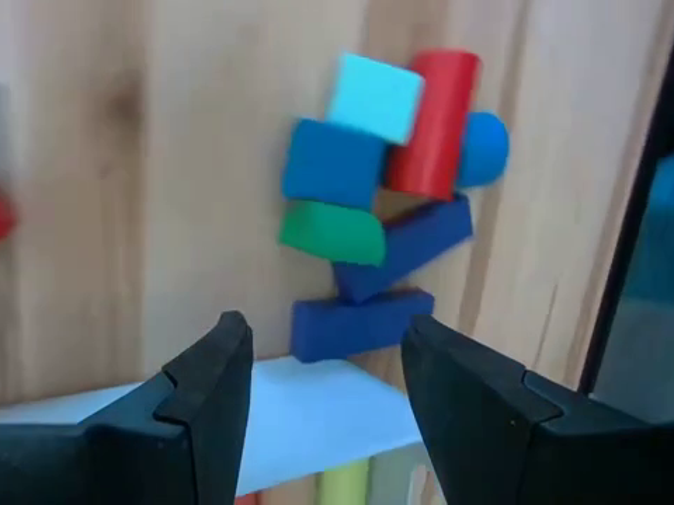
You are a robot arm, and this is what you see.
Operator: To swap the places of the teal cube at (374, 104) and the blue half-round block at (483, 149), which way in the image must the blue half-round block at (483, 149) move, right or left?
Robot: left
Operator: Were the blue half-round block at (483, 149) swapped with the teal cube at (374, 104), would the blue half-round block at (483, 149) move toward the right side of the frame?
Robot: no
